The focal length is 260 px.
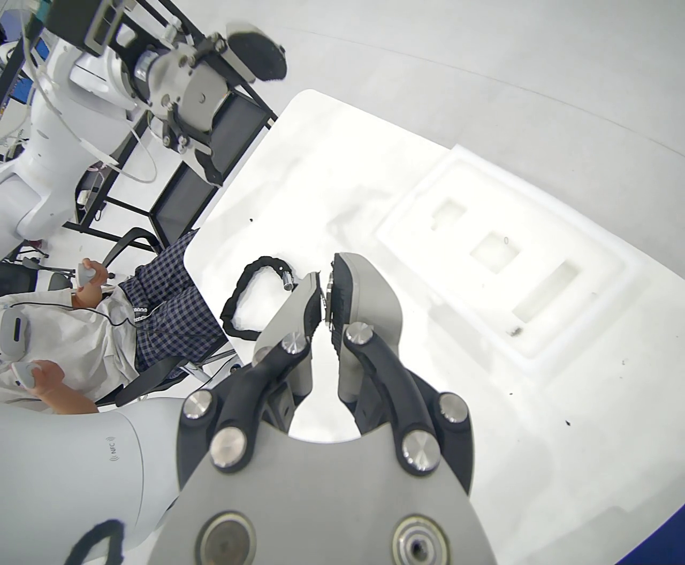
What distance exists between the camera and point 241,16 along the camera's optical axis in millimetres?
2259

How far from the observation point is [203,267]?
69.8 cm

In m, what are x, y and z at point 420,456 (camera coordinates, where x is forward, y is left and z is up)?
(0.056, -0.020, -0.042)

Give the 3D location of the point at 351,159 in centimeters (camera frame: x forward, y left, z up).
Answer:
(54.8, -3.7, 24.3)

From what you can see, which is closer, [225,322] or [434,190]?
[434,190]

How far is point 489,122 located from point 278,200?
0.98 meters

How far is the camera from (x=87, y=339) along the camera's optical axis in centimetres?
70.0

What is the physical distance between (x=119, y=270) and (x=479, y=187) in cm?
263.2

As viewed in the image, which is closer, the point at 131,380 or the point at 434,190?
the point at 434,190

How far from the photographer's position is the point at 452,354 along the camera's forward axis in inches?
15.28

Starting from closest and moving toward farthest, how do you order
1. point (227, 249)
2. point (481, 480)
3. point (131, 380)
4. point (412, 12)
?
point (481, 480) → point (227, 249) → point (131, 380) → point (412, 12)

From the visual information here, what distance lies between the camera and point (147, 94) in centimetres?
24.7

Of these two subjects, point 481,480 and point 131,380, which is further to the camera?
point 131,380

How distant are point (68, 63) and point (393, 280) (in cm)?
50.6

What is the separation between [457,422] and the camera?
67 millimetres

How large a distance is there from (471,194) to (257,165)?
54.4cm

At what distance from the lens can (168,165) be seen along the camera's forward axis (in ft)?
7.22

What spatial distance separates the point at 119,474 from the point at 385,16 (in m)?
2.19

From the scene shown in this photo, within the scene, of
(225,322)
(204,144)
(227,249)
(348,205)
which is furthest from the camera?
(227,249)

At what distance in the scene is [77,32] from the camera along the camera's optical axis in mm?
151

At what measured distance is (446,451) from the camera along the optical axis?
0.06 metres

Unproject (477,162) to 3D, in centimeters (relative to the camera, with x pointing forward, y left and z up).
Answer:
(39.1, -22.6, 17.2)
